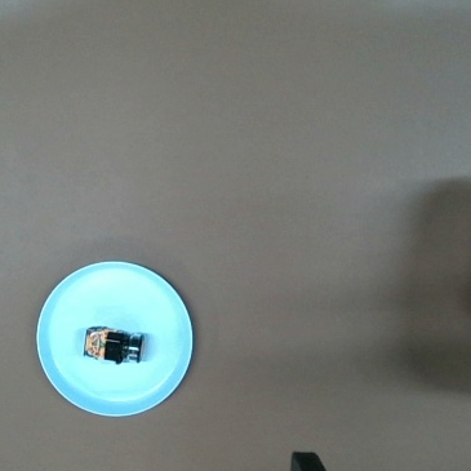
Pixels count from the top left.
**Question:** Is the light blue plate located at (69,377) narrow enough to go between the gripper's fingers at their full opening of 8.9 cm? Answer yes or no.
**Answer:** no

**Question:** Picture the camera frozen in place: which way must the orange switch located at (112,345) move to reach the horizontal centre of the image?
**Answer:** right

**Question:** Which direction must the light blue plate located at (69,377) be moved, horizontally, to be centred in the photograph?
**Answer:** right

